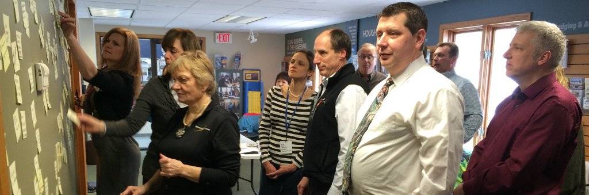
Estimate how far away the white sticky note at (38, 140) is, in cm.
108.2
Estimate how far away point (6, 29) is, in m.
0.842
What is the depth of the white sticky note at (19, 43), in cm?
94.3
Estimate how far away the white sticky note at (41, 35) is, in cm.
123.0
